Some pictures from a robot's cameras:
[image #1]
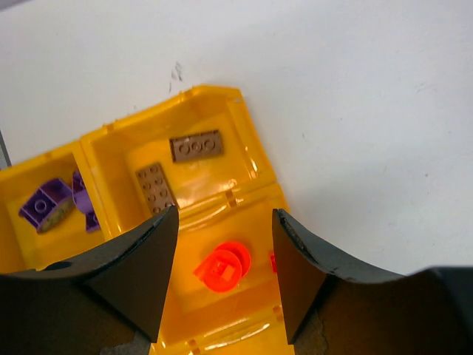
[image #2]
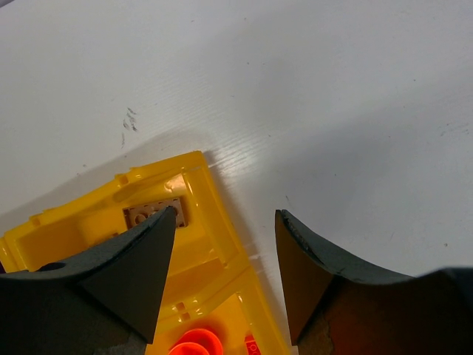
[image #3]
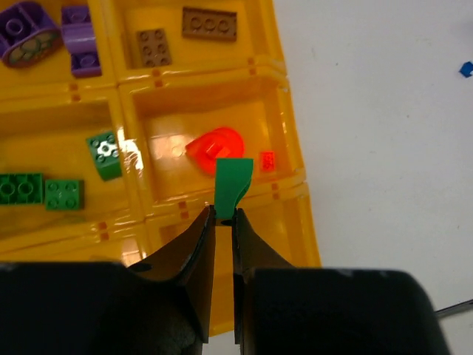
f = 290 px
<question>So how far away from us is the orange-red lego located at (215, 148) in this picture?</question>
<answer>311 mm.</answer>
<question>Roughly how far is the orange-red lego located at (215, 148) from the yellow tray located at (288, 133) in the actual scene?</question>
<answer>82 mm.</answer>
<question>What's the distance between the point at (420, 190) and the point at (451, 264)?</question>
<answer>122 mm.</answer>
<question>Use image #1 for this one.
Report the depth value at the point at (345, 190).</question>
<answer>366 mm.</answer>
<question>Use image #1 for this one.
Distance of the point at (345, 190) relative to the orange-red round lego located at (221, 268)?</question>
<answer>182 mm.</answer>
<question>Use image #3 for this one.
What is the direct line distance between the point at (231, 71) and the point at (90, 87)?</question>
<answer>125 mm.</answer>
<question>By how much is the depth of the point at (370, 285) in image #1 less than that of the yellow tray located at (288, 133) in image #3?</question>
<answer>274 mm.</answer>
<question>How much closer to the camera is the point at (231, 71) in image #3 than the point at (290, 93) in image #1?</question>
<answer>107 mm.</answer>
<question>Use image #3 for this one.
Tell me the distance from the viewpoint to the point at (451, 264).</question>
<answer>416 mm.</answer>
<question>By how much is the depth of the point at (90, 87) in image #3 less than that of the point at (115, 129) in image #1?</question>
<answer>53 mm.</answer>
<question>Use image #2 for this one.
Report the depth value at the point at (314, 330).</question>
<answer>76 mm.</answer>
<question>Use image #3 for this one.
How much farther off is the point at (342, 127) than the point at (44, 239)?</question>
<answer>143 mm.</answer>
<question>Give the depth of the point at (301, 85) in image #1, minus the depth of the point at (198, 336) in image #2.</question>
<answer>83 mm.</answer>
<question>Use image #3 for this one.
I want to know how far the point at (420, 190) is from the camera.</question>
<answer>406 mm.</answer>
